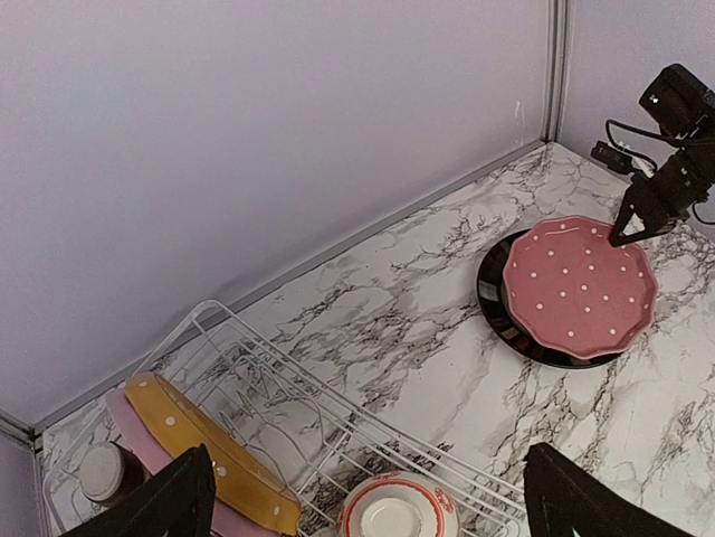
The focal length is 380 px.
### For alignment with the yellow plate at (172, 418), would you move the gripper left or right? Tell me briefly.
Easy: left.

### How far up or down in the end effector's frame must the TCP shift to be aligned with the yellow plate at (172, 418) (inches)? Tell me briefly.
It's 3.4 inches down in the gripper's frame.

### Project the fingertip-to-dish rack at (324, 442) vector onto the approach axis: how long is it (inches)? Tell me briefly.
Around 8.4 inches forward.

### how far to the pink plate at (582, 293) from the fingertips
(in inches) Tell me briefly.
The pink plate at (582, 293) is 16.1 inches away.

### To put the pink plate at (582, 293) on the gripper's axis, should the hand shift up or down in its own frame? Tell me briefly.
It's down.

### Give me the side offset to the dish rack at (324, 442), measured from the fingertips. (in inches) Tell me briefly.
Should be 1.8 inches left.

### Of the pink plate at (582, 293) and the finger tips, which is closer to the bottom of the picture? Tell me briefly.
The finger tips are nearer the bottom of the picture than the pink plate at (582, 293).

